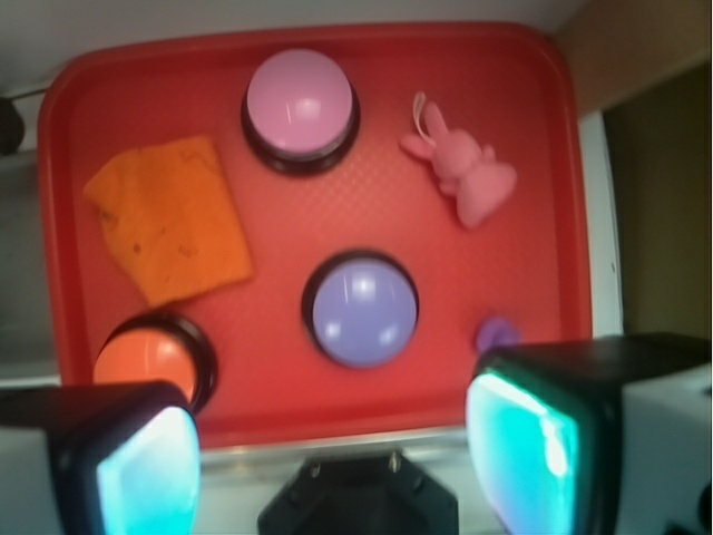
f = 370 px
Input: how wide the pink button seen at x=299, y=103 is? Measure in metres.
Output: To grasp the pink button seen at x=299, y=103, the gripper must open about 0.071 m.
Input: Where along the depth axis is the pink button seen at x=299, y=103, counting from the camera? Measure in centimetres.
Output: Relative to the camera, the pink button seen at x=299, y=103 sits at a depth of 24.0 cm.
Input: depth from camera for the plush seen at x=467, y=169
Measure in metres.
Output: The plush seen at x=467, y=169 lies at roughly 0.252 m from the camera.
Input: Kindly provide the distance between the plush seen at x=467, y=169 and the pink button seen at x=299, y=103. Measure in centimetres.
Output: Taking depth into account, the plush seen at x=467, y=169 and the pink button seen at x=299, y=103 are 12.3 cm apart.
